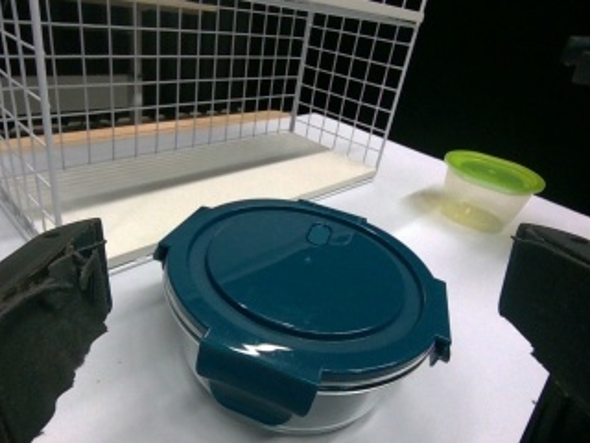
nearer to lens (the lime green lid seen at <493, 187> / the dark teal clip lid seen at <306, 299>) = the dark teal clip lid
camera depth of the point at <187, 250> = 21.1 centimeters
the point at <482, 83> camera distance = 99.3 centimeters
the point at <214, 283> depth estimate = 19.2 centimeters
